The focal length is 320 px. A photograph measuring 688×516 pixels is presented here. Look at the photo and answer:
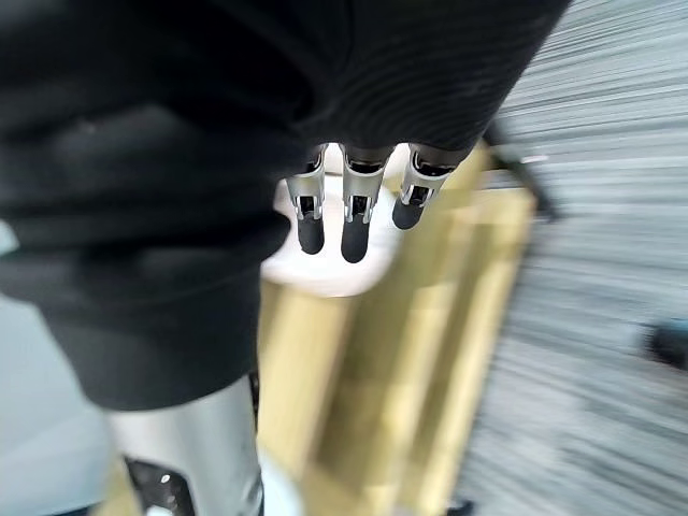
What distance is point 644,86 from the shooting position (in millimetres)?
468

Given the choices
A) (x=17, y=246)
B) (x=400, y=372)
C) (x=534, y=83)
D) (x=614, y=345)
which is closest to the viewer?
(x=17, y=246)

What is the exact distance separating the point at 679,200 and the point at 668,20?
0.909ft

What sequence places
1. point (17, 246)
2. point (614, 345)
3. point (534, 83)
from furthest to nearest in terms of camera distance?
point (534, 83)
point (614, 345)
point (17, 246)

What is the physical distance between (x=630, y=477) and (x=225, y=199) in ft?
2.072

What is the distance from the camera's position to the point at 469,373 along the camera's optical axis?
506mm

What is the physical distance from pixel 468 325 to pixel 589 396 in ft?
0.635

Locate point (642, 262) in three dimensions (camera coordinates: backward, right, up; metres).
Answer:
(-0.450, 0.429, 0.013)

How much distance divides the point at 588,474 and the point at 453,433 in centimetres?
18.9

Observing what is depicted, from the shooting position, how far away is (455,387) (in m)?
0.510

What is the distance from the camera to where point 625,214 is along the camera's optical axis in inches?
18.48

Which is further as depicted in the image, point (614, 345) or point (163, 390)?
point (614, 345)

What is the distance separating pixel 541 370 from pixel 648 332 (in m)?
0.148

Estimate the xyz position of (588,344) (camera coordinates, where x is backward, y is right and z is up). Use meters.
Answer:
(-0.481, 0.376, -0.108)

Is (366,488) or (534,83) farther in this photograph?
(534,83)

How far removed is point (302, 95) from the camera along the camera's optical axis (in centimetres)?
5.1

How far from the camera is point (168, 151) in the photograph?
38 millimetres

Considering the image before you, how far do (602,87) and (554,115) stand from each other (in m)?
0.071

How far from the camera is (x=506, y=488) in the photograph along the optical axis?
1.726 ft

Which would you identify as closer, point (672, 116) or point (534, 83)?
point (672, 116)

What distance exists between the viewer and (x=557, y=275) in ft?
1.704

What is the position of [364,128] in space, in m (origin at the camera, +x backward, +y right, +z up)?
(-0.069, 0.006, 0.030)

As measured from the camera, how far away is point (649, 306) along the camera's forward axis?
438 mm
